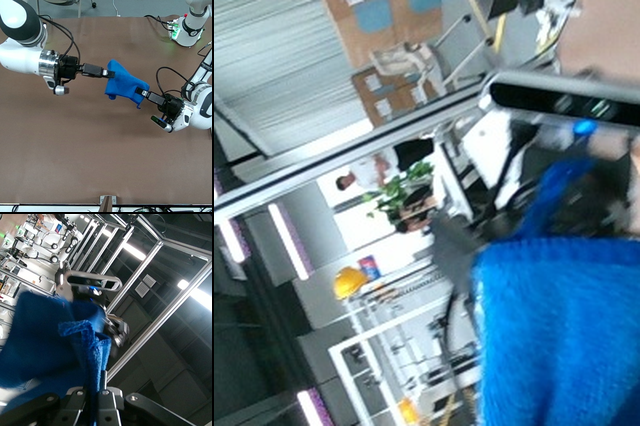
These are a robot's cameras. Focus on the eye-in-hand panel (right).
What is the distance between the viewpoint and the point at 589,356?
0.138 m

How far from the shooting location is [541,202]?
0.281 m

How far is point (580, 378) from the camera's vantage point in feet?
0.452

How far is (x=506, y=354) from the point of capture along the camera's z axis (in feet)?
0.463

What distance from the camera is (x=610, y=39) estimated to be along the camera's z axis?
106.7 centimetres

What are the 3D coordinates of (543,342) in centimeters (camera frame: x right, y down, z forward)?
(2.7, 3.0, 14.0)

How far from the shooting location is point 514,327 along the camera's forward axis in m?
0.141

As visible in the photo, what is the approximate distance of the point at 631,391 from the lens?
5.65 inches

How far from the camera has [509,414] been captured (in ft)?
0.460

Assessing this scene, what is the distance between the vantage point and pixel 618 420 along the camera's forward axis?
0.143 m
